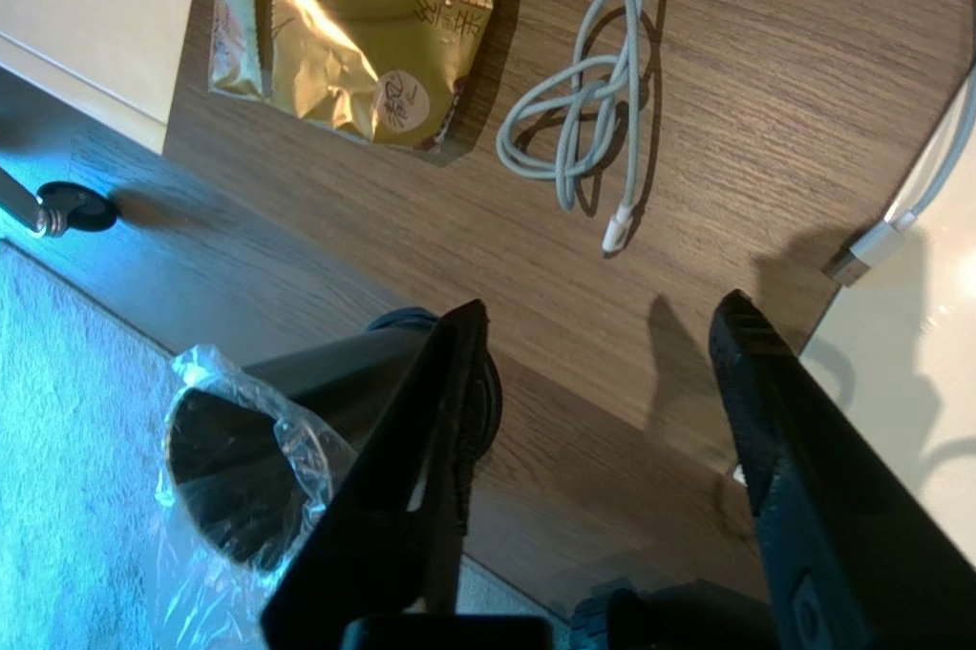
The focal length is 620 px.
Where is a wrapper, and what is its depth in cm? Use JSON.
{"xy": [351, 66], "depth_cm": 24.9}
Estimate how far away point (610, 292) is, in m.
0.293
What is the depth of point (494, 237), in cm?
30.8
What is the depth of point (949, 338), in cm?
24.9
